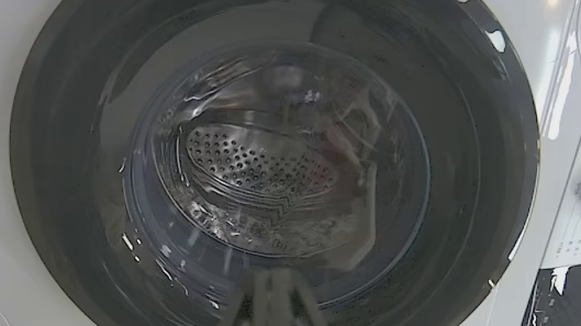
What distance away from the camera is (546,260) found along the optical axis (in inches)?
29.78

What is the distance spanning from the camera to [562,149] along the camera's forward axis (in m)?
0.68

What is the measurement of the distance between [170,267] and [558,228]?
519 millimetres

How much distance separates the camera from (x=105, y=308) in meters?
0.62

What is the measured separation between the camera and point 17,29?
54.6 cm

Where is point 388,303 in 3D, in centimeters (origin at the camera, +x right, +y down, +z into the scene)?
(12.8, 18.4, 69.5)

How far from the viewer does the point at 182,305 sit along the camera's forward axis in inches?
25.29

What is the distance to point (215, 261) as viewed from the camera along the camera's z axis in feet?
2.19

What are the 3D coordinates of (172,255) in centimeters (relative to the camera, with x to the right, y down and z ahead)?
(-14.3, 11.1, 64.5)

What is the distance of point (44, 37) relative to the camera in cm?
54.1

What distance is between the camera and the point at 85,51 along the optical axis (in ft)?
1.78

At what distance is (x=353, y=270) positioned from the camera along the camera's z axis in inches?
27.93

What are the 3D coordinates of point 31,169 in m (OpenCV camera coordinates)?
(-0.277, 0.007, 0.574)
